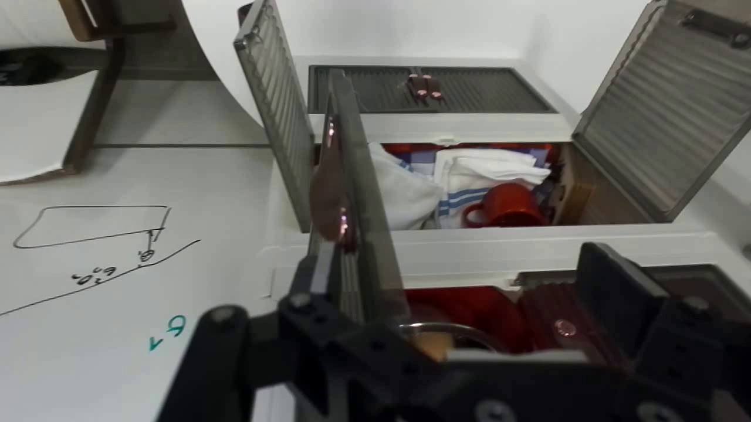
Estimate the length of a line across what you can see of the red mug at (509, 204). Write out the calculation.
Actual size ≈ 9.4 cm
Endpoints: (469, 206), (537, 204)
Size in the image = sqrt((537 - 469)^2 + (206 - 204)^2) = 68 px
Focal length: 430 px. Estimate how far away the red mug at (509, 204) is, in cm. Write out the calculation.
Distance = focal length * actual size / size in the image = 430 * 9.4 / 68 = 59.4 cm
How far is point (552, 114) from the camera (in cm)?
65.7
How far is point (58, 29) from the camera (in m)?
1.030
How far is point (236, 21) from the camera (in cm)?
74.8
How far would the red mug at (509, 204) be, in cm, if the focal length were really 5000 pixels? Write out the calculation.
Distance = focal length * actual size / size in the image = 5000 * 9.4 / 68 = 691.2 cm
